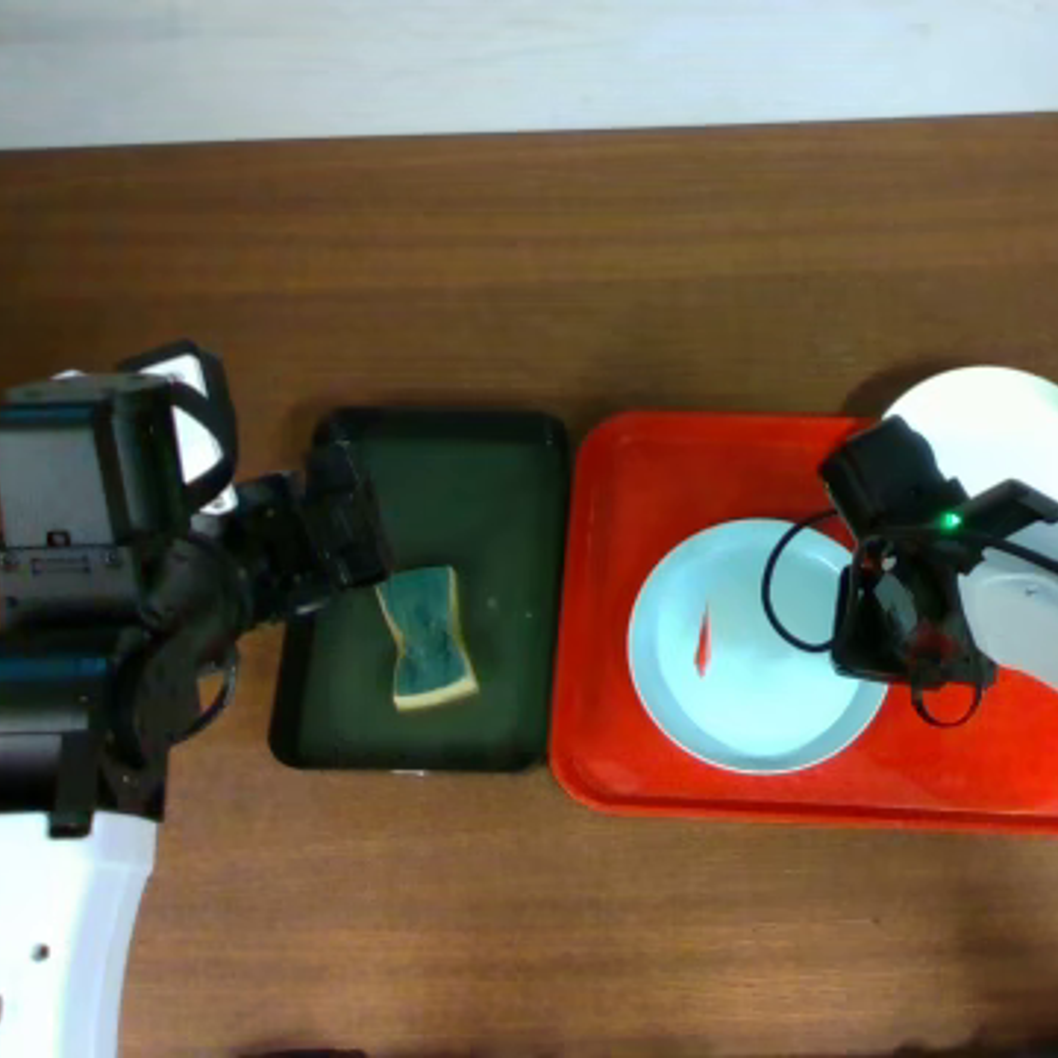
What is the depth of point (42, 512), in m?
0.465
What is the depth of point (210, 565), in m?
0.548
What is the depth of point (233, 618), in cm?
55.5
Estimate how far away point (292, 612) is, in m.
0.605
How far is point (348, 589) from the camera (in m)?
0.622
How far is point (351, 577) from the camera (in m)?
0.621
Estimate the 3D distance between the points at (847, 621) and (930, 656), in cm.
6.8
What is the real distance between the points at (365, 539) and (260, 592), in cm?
5.4
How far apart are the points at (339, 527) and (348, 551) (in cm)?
1.2
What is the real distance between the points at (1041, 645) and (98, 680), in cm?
38.1
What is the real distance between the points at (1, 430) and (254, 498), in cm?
14.2
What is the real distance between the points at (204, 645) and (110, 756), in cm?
10.2
